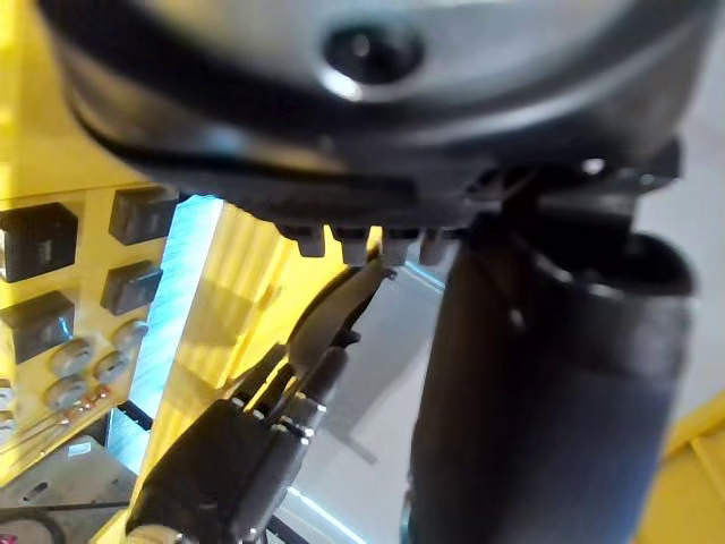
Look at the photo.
(1) Looking at this photo, what's the depth of the point at [378, 96], in inches?
Solution: 1.6 in
(2) Please tell me the depth of the point at [564, 427] as seen from the camera. Use inches.
Solution: 1.9 in
(3) Along the viewing direction, how far away is the point at [184, 408], in inches?
Solution: 12.1 in
(4) I need to know which of the point at [458, 236] and the point at [284, 99] is farther from the camera.
Solution: The point at [458, 236]
(5) Please report the distance between the lens and the point at [363, 255]. Use inches.
Solution: 6.0 in
